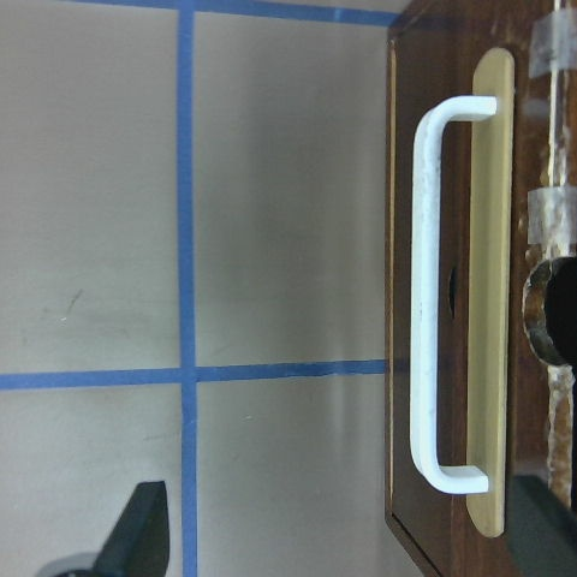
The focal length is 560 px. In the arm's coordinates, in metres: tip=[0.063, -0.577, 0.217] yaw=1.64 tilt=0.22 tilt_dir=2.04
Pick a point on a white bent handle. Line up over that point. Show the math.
White bent handle: pixel (464, 480)
Going straight down, the gripper lands at: (246, 367)
Gap right in the image ~ 0.073 m
Gap up in the image ~ -0.026 m
Image right, in the arm's axes = (cos(yaw), sin(yaw)) = (cos(1.64), sin(1.64)) = (-0.069, 0.998)
Image up, in the arm's axes = (-sin(yaw), cos(yaw)) = (-0.998, -0.069)
Move = gap right * image right + gap up * image up = 0.073 * (-0.069, 0.998) + (-0.026) * (-0.998, -0.069) = (0.021, 0.075) m
New position = tip + move = (0.063, -0.577) + (0.021, 0.075) = (0.084, -0.502) m
Distance to move = sqrt(0.021**2 + 0.075**2) = 0.078 m
Lined up already (within 0.02 m)? 0.078 >= 0.02, so no
